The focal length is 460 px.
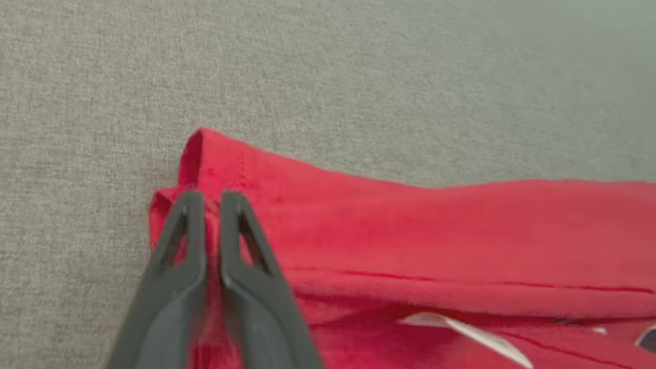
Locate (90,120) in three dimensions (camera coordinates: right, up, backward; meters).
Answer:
(-0.083, 0.023, -0.150)

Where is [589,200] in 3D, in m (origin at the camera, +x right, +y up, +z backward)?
(0.117, -0.007, -0.236)

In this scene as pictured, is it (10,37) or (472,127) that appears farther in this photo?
(472,127)

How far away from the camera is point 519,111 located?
0.977 feet

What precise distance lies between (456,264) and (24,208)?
142 mm

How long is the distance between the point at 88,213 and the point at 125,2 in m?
0.113

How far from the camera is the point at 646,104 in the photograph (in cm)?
41.5

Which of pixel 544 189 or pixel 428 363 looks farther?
pixel 544 189

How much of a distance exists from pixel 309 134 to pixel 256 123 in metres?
0.024

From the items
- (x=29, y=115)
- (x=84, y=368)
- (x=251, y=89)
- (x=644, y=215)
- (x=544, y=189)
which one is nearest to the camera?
(x=84, y=368)

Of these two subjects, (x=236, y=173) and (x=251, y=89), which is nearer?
(x=236, y=173)

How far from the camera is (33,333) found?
0.357 feet

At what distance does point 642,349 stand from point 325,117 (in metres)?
0.156

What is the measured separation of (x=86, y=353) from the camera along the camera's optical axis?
0.113 m

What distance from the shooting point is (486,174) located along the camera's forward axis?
9.52 inches

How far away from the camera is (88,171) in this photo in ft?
0.457

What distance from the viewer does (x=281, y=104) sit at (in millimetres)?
201

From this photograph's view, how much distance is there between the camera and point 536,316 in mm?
185

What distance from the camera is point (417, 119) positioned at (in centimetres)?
24.2

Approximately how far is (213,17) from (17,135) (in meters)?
0.115

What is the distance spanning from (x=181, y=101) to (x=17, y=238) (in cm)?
8.2

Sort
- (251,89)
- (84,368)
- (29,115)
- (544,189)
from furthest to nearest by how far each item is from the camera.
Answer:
1. (544,189)
2. (251,89)
3. (29,115)
4. (84,368)

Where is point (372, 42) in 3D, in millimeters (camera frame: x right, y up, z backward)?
(24, 80, -268)
